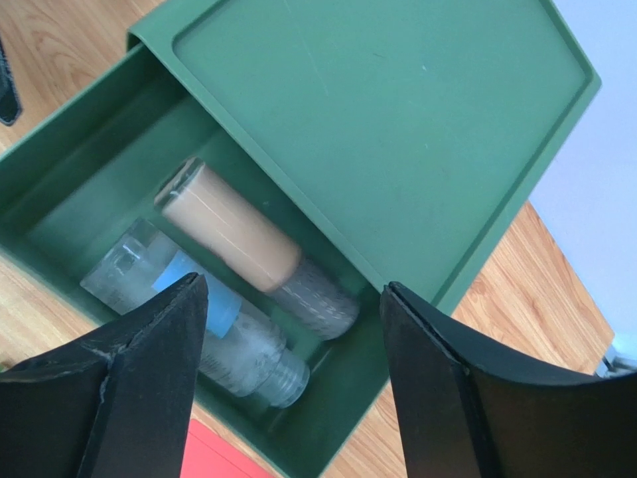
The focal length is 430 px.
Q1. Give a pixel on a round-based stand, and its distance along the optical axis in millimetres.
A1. Round-based stand not found

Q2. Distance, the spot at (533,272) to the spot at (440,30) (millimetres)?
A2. 433 millimeters

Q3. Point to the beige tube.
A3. (241,234)

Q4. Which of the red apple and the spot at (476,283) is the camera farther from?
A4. Not visible

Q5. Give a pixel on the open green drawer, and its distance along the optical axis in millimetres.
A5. (68,189), 199 millimeters

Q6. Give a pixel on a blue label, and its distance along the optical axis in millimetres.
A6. (224,311), 203 millimeters

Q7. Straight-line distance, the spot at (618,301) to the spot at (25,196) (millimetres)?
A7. 676 millimeters

